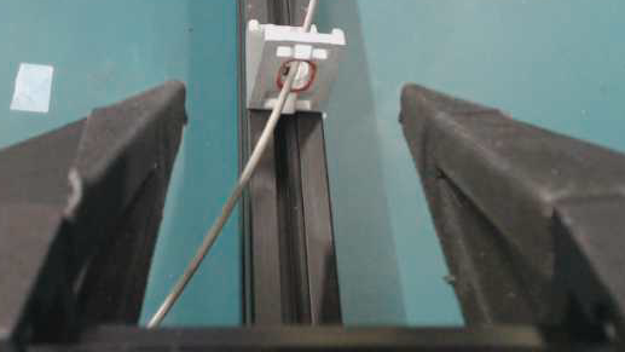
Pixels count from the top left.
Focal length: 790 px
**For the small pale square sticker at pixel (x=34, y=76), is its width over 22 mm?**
no

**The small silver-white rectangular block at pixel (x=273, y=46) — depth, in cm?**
17.9 cm.

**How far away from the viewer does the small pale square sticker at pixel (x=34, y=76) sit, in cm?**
I'd say 23.8 cm.

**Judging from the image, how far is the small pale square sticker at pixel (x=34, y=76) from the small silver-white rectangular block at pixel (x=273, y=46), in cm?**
9.4 cm

